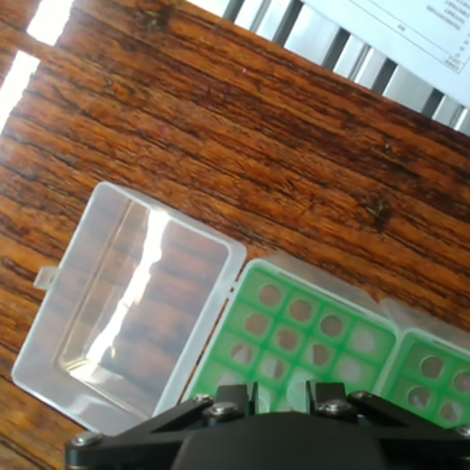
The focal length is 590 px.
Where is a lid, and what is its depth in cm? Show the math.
Pixel: (137, 286)
Opposite edges: (71, 417), (170, 209)
Size in pixels = √((170 - 71)² + (417 - 209)²) = 230 px
Real size ≈ 15.5 cm
Distance = focal length × real size / size in pixels = 590 × 15.5 / 230 = 39.8 cm
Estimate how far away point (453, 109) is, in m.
0.42
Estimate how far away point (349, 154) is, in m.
0.43
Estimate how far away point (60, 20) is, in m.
0.43
